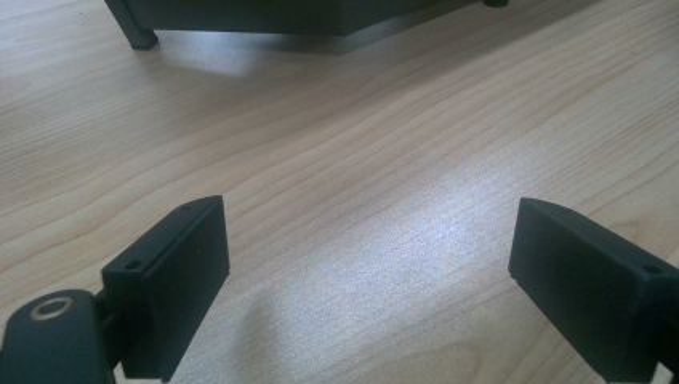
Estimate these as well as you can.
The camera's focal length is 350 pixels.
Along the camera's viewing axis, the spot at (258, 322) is 107 millimetres out.
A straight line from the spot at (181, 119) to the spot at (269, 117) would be 42 millimetres long.
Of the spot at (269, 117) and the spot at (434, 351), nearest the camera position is the spot at (434, 351).
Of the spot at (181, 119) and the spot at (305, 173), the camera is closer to the spot at (305, 173).
